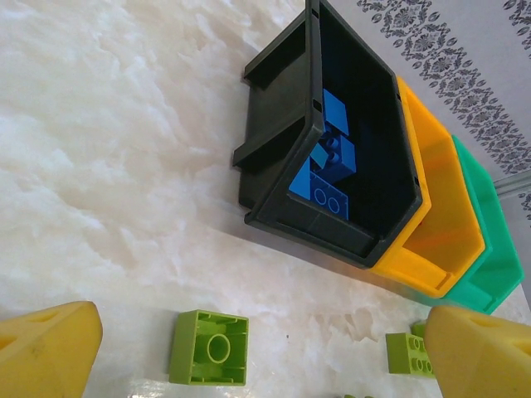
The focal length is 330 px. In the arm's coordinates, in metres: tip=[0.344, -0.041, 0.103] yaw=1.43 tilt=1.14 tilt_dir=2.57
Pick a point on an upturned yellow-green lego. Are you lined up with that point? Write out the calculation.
Upturned yellow-green lego: at (209, 347)
Where the gripper would land if lowered straight down: (134, 344)
Gap right in the image ≈ 0.033 m
Gap up in the image ≈ 0.001 m
Image right, in the arm's axes = (cos(yaw), sin(yaw)) = (cos(1.43), sin(1.43)) = (0.140, 0.990)
Image up, in the arm's axes = (-sin(yaw), cos(yaw)) = (-0.990, 0.140)
Move = gap right · image right + gap up · image up = 0.033 · (0.140, 0.990) + 0.001 · (-0.990, 0.140) = (0.004, 0.033) m
Goal = tip + move = (0.344, -0.041) + (0.004, 0.033) = (0.348, -0.008) m
Length of the move = √(0.004² + 0.033²) = 0.033 m
Lined up (within 0.02 m)? 0.033 ≥ 0.02, so no
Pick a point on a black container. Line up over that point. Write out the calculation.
Black container: at (282, 133)
Where the gripper would land if lowered straight down: (134, 344)
Gap right in the image ≈ 0.041 m
Gap up in the image ≈ 0.114 m
Image right, in the arm's axes = (cos(yaw), sin(yaw)) = (cos(1.43), sin(1.43)) = (0.140, 0.990)
Image up, in the arm's axes = (-sin(yaw), cos(yaw)) = (-0.990, 0.140)
Move = gap right · image right + gap up · image up = 0.041 · (0.140, 0.990) + 0.114 · (-0.990, 0.140) = (-0.107, 0.057) m
Goal = tip + move = (0.344, -0.041) + (-0.107, 0.057) = (0.237, 0.016) m
Length of the move = √((-0.107)² + 0.057²) = 0.121 m
Lined up before the move (within 0.02 m)? 0.121 ≥ 0.02, so no
